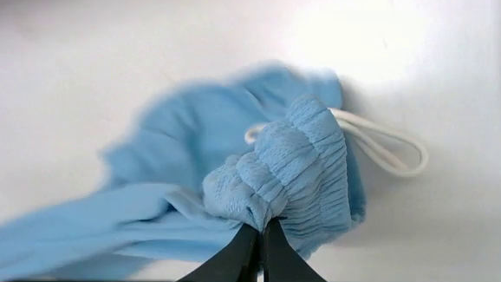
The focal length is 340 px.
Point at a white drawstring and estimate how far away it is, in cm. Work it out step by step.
Location: (351, 122)
Edge pixels: (368, 155), (383, 126)
Span in the image = √((383 - 368)² + (155 - 126)²) = 33 px
Actual span ≈ 3.5 cm
Distance = focal length · actual span / span in the image = 340 · 3.5 / 33 = 36.1 cm
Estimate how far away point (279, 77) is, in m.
0.388
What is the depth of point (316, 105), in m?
0.157
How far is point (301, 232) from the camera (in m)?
0.160
